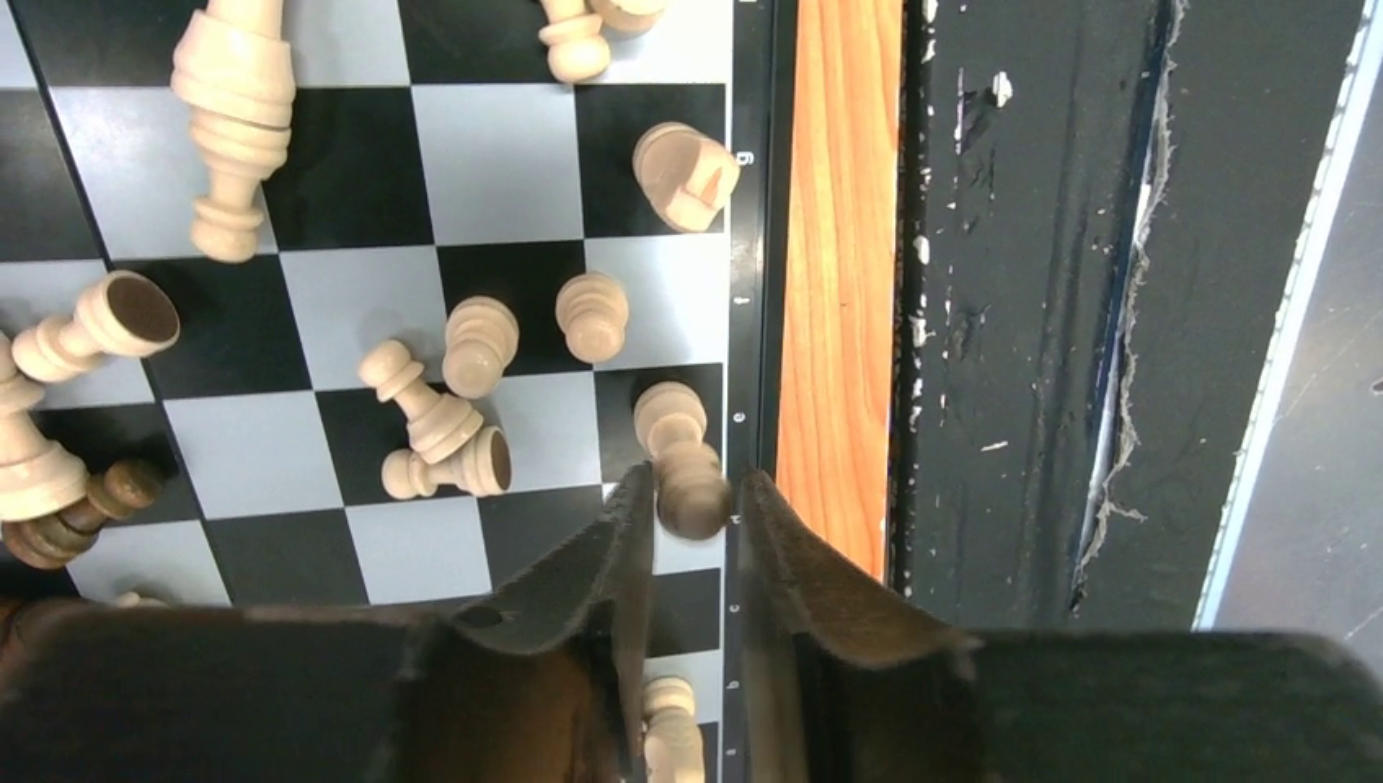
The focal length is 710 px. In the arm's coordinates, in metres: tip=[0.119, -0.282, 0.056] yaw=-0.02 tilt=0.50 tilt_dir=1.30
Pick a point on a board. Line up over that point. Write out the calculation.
Board: at (449, 194)
Going straight down, the gripper lands at: (697, 480)
Offset right in the image ≈ -0.049 m
Offset up in the image ≈ 0.054 m
Image right, in the arm's axes = (cos(yaw), sin(yaw)) = (cos(-0.02), sin(-0.02)) = (1.000, -0.020)
Image up, in the arm's axes = (-sin(yaw), cos(yaw)) = (0.020, 1.000)
Move = offset right × image right + offset up × image up = -0.049 × (1.000, -0.020) + 0.054 × (0.020, 1.000) = (-0.048, 0.055) m
Goal = tip + move = (0.119, -0.282) + (-0.048, 0.055) = (0.071, -0.227) m
Distance to move = √((-0.048)² + 0.055²) = 0.073 m
Lined up to begin with (within 0.02 m)? 0.073 ≥ 0.02, so no
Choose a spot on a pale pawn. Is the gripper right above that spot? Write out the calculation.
Pale pawn: at (444, 420)
Going straight down, the gripper lands at: (697, 480)
Offset right in the image ≈ -0.053 m
Offset up in the image ≈ 0.009 m
Image right, in the arm's axes = (cos(yaw), sin(yaw)) = (cos(-0.02), sin(-0.02)) = (1.000, -0.020)
Image up, in the arm's axes = (-sin(yaw), cos(yaw)) = (0.020, 1.000)
Move = offset right × image right + offset up × image up = -0.053 × (1.000, -0.020) + 0.009 × (0.020, 1.000) = (-0.053, 0.010) m
Goal = tip + move = (0.119, -0.282) + (-0.053, 0.010) = (0.066, -0.272) m
Distance to move = √((-0.053)² + 0.010²) = 0.054 m
Lined up (within 0.02 m)? 0.054 ≥ 0.02, so no
